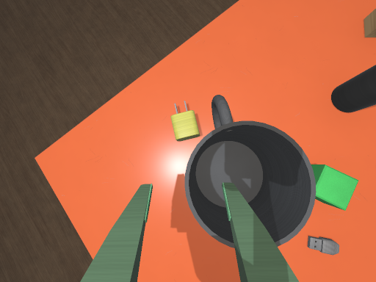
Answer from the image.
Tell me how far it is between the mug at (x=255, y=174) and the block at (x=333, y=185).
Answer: around 2.9 inches
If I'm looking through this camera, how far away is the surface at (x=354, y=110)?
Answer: around 7.8 inches
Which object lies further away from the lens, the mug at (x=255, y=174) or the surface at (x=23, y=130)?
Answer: the surface at (x=23, y=130)
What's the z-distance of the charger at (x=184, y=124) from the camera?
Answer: around 7.9 inches
